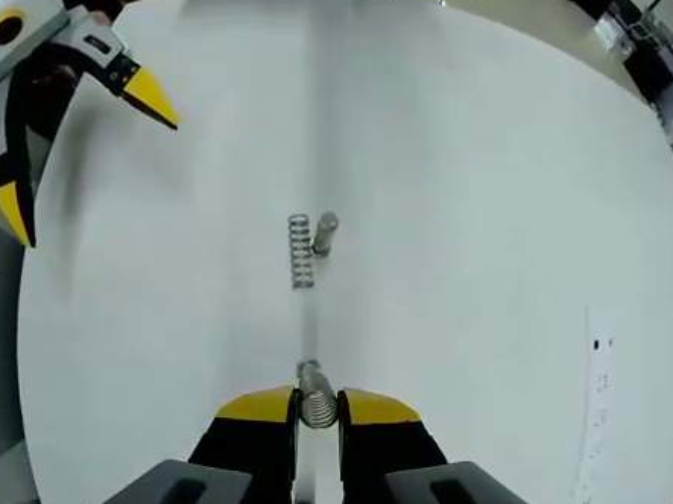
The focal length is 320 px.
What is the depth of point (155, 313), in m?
0.22
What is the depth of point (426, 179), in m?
0.26
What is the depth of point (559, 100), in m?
0.33
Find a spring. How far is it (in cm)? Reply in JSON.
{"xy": [301, 258], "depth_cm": 23.7}
